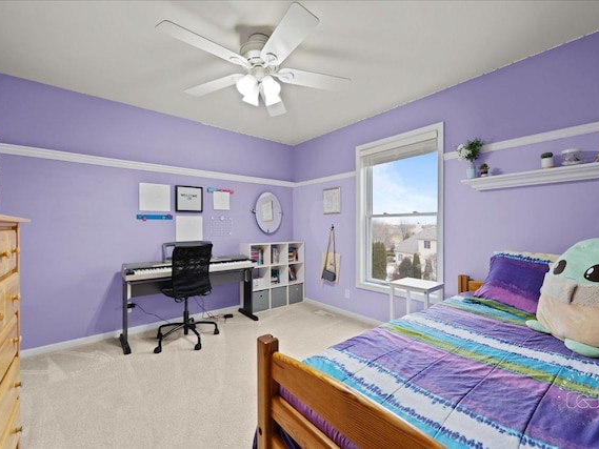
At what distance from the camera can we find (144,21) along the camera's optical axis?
1.94m

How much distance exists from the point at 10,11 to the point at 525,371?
3.54m

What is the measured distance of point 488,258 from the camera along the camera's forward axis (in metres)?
2.46

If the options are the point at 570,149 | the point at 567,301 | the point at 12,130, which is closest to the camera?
the point at 567,301

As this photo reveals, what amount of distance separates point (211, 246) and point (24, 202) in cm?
174

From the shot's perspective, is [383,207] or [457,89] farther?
[383,207]

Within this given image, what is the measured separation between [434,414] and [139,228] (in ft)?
11.1

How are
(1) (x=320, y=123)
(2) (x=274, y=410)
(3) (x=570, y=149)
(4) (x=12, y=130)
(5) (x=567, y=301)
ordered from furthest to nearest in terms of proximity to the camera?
1. (1) (x=320, y=123)
2. (4) (x=12, y=130)
3. (3) (x=570, y=149)
4. (5) (x=567, y=301)
5. (2) (x=274, y=410)

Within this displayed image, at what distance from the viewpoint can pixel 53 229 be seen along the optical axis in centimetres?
280

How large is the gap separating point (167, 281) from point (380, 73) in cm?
301

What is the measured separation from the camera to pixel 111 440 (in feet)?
5.38

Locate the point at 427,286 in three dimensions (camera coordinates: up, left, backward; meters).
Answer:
(-0.60, -1.24, -2.62)

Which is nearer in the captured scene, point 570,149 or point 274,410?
point 274,410

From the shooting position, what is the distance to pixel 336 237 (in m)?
3.98

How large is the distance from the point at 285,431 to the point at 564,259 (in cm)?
172

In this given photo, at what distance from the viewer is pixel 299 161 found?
4.66m

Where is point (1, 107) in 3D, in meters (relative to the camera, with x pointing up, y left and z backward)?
(1.09, 2.76, -2.63)

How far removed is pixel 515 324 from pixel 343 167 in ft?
9.11

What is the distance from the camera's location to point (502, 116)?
2390mm

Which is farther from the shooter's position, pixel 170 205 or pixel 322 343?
pixel 170 205

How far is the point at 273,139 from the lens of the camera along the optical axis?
446cm

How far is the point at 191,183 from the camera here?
365cm

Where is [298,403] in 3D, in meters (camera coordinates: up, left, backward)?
(-0.63, 0.00, -0.98)
